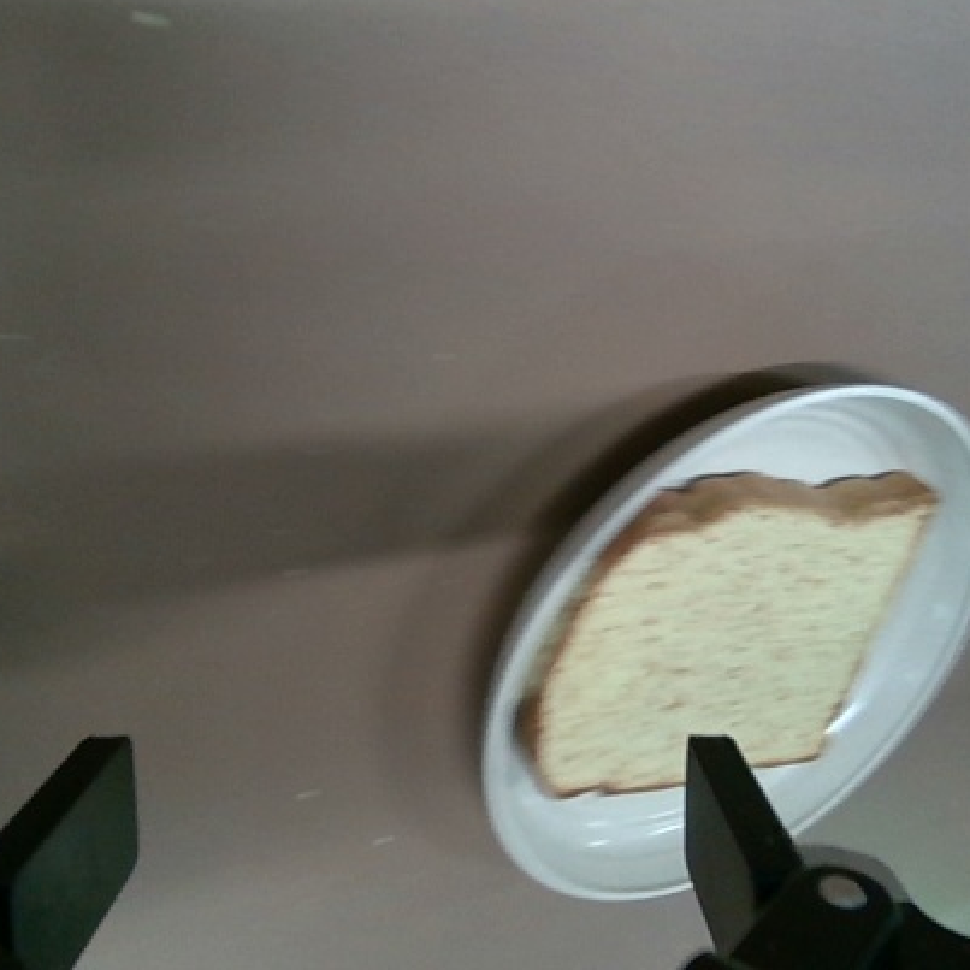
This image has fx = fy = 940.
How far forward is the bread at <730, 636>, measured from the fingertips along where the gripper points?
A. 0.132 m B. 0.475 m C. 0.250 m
A. 0.132 m
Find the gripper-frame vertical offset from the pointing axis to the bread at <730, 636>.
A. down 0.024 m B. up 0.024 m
A. down 0.024 m
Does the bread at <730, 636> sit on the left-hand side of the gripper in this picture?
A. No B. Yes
A. No
